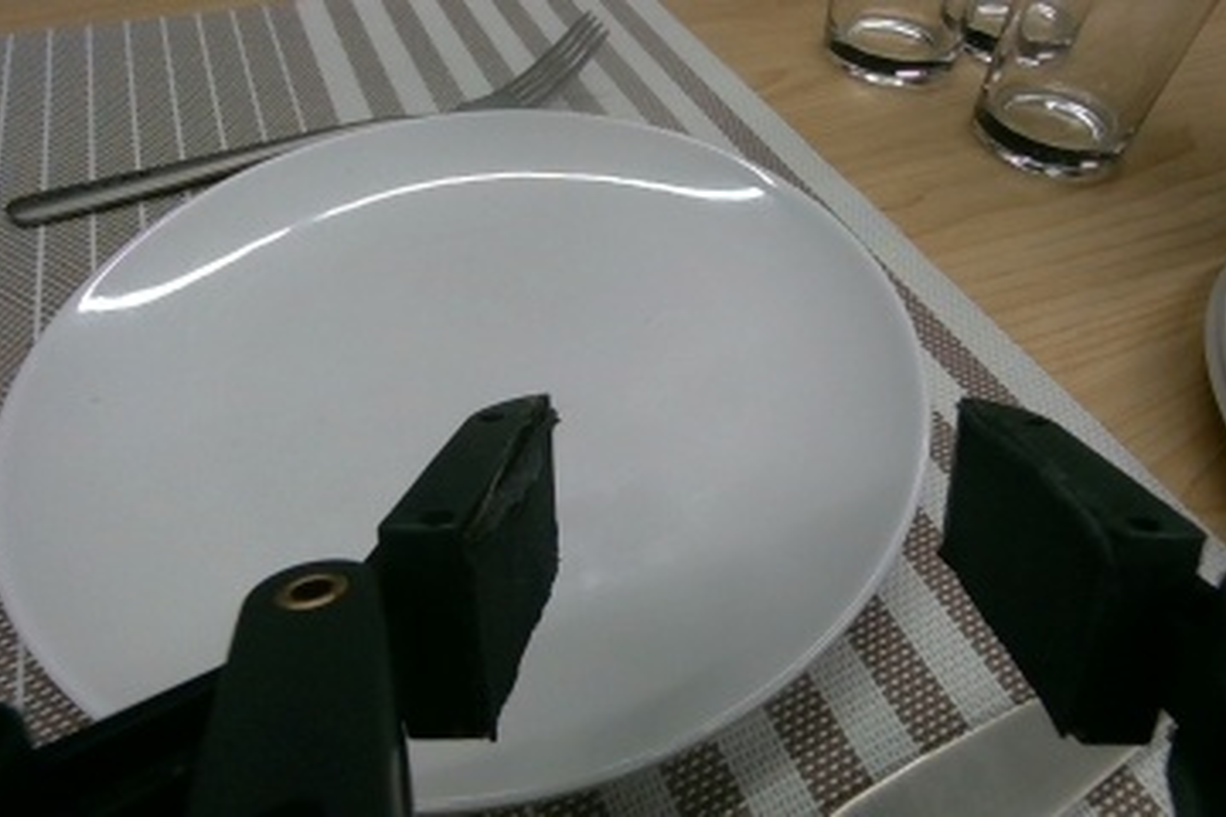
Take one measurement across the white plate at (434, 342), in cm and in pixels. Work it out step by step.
Physical span ~ 19.1 cm
Opposite edges: (50, 327), (884, 570)
Span in the image = sqrt((884 - 50)**2 + (570 - 327)**2) = 869 px
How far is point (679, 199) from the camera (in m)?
0.224
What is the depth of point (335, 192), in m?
0.215
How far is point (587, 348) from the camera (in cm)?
19.2
